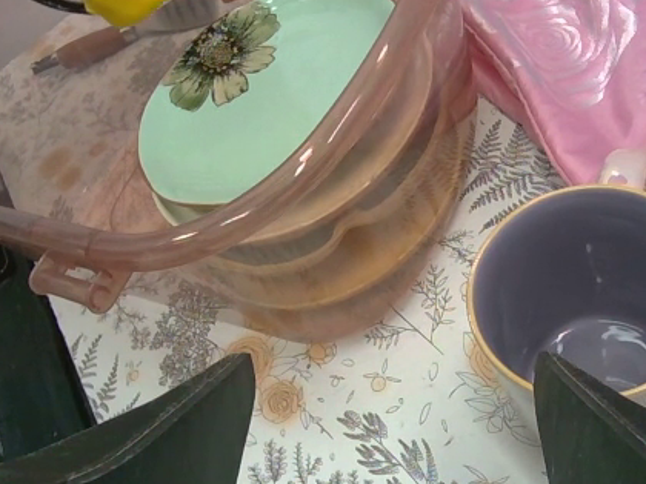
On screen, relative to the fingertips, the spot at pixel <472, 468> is lower.
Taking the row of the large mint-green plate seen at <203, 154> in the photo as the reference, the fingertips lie below it.
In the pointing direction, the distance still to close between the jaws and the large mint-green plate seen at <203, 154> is 9.5 inches.
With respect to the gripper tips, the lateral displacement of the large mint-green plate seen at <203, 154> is 5.0 inches left.
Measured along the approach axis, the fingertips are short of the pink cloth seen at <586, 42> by 12.2 inches.
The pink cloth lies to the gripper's right.
